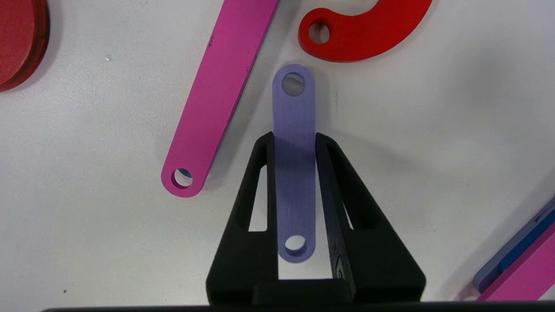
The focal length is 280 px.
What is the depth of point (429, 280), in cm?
14.5
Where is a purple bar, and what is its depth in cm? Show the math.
Pixel: (294, 130)
Edge pixels: (294, 64), (294, 263)
Apparent size = 263 - 64 = 199 px
Real size ~ 8.9 cm
Distance = focal length * real size / apparent size = 280 * 8.9 / 199 = 12.5 cm
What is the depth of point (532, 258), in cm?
12.9
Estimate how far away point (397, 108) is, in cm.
12.8
